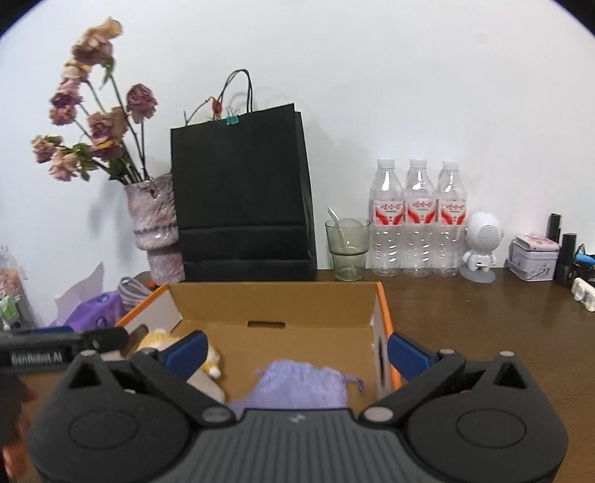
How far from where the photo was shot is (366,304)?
1.205ft

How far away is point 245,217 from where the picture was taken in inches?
18.58

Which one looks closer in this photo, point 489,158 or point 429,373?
point 429,373

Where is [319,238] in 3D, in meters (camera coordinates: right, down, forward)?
(0.043, -0.062, 0.577)

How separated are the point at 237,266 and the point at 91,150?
1.210ft

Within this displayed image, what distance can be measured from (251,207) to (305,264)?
13.7 cm

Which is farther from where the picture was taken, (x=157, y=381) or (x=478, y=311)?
(x=478, y=311)

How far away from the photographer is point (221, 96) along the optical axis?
0.491 metres

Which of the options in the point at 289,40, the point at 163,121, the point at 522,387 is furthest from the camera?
the point at 163,121

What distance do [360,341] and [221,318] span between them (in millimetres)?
217

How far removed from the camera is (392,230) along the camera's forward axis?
489 millimetres

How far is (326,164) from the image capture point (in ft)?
1.700

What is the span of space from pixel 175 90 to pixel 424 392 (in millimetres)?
697

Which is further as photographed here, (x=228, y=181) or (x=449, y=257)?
(x=449, y=257)

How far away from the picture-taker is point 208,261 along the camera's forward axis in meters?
0.515

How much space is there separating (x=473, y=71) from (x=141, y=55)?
0.773 meters

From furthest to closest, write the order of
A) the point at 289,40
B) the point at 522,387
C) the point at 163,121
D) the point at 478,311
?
the point at 163,121, the point at 289,40, the point at 478,311, the point at 522,387

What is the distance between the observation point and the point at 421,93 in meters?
0.418

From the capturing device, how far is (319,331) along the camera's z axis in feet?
1.258

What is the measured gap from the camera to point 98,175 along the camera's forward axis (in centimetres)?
63.1

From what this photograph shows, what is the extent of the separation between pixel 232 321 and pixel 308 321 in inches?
4.68

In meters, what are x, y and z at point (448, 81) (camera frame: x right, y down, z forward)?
(0.295, -0.368, 0.392)

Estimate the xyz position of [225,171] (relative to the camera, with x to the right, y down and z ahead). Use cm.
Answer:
(-13.0, -16.9, 45.1)
